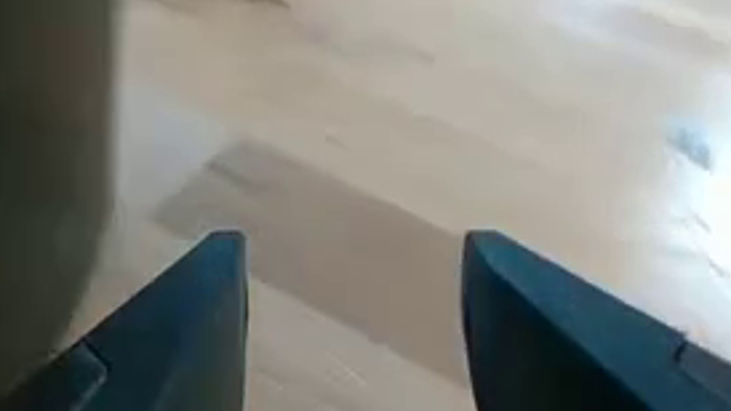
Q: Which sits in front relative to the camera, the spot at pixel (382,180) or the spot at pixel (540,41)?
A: The spot at pixel (382,180)
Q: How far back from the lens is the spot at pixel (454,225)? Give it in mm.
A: 236 millimetres
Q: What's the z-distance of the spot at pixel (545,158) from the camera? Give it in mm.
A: 264 millimetres
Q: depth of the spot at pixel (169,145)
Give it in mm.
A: 241 millimetres
